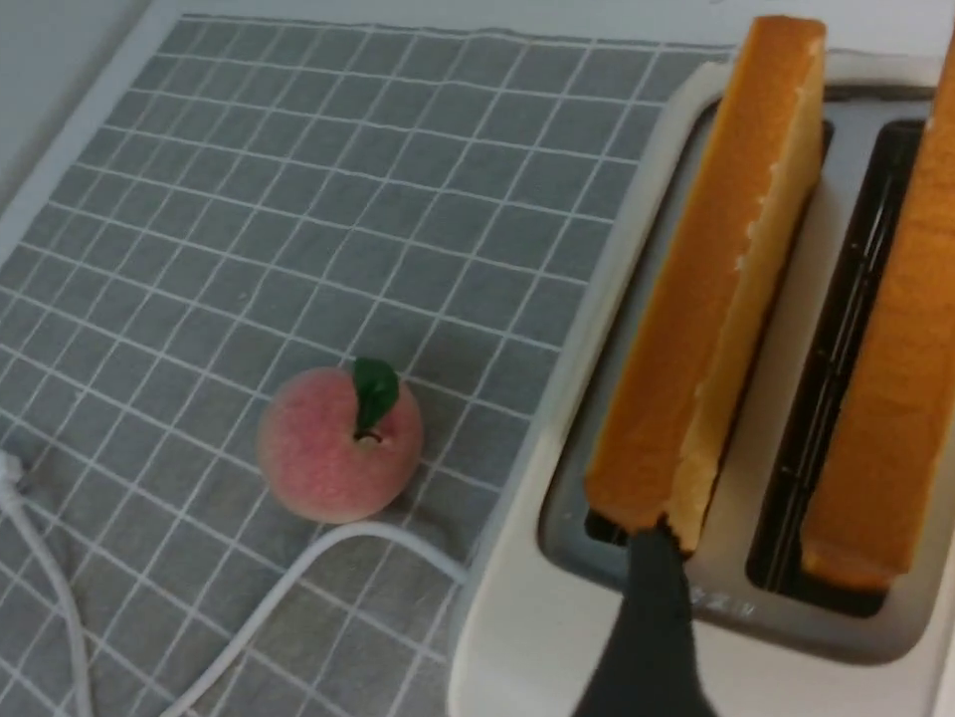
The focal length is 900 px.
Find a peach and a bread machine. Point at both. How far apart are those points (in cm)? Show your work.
Peach: pixel (339, 442), depth: about 42.2 cm
Bread machine: pixel (529, 637), depth: about 21.7 cm
Difference in the image plane: about 9.4 cm
Depth difference = 42.2 - 21.7 = 20.5 cm
Distance = sqrt(difference in the image plane^2 + depth difference^2) = sqrt(9.4^2 + 20.5^2) = 22.6 cm
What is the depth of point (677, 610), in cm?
9.4
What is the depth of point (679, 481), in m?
0.173
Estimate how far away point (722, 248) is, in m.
0.184
